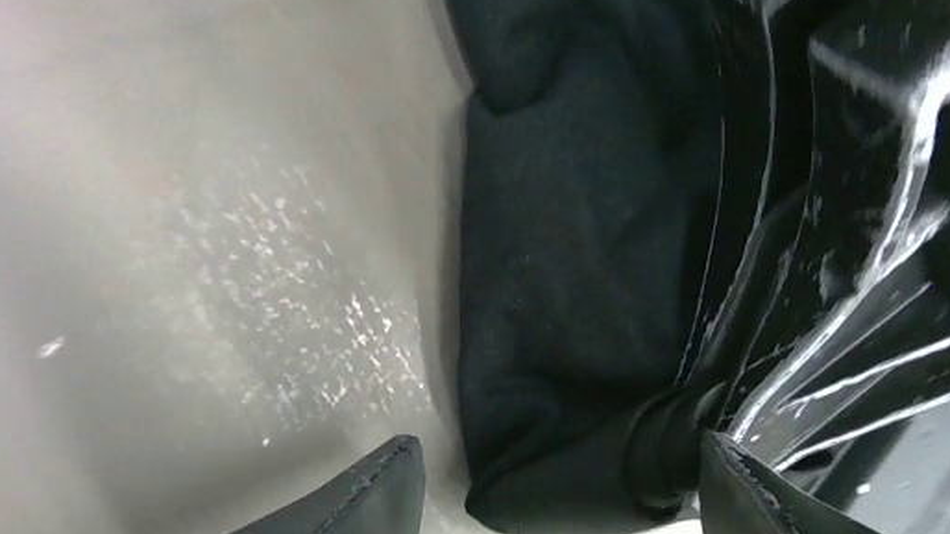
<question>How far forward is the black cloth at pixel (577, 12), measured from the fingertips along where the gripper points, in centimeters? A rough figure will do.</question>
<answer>10 centimeters or so.</answer>
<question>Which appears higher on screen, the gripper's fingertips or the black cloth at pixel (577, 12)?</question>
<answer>The black cloth at pixel (577, 12) is higher in the image.</answer>
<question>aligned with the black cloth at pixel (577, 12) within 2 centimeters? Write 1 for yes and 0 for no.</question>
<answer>0</answer>
